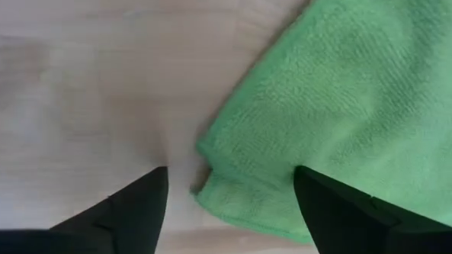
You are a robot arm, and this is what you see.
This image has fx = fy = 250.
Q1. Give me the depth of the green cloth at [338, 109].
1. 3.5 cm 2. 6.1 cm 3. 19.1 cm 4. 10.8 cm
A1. 4.

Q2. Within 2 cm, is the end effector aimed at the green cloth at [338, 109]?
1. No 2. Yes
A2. 1.

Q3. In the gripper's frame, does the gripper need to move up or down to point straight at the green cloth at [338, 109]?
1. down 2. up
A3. 2.

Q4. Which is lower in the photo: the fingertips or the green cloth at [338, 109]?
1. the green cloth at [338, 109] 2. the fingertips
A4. 2.

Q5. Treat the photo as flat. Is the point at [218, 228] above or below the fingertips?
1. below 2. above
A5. 1.

